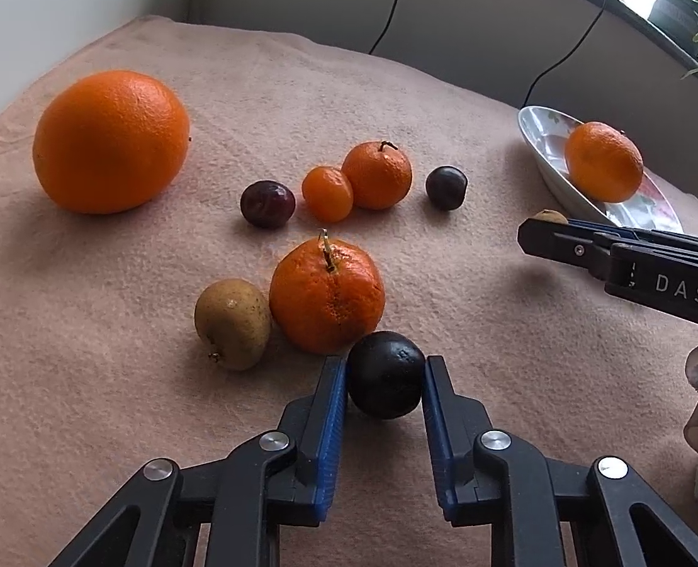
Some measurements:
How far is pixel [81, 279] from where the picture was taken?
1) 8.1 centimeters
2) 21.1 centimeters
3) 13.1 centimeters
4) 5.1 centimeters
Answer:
3
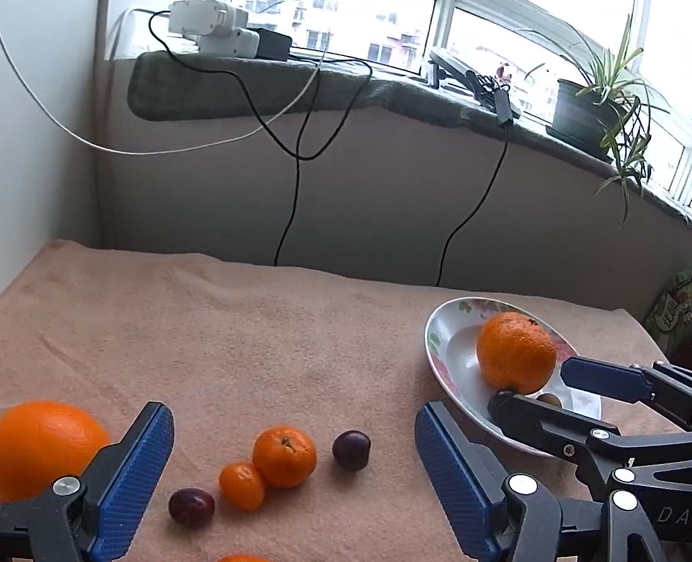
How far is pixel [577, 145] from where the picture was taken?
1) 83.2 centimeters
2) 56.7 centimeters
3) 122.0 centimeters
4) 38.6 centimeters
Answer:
2
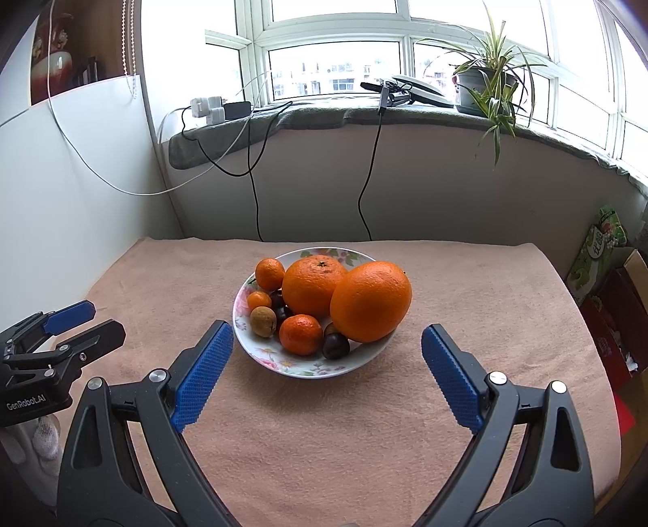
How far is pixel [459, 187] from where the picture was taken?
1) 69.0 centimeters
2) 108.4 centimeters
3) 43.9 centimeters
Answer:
3
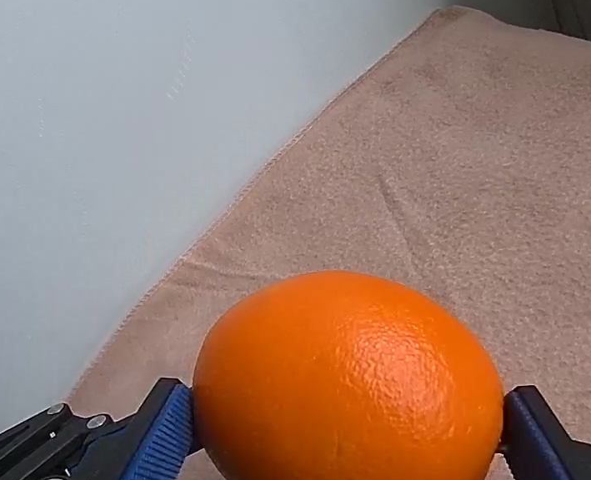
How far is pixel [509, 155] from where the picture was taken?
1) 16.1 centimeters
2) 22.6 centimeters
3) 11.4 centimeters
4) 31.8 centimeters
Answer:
2
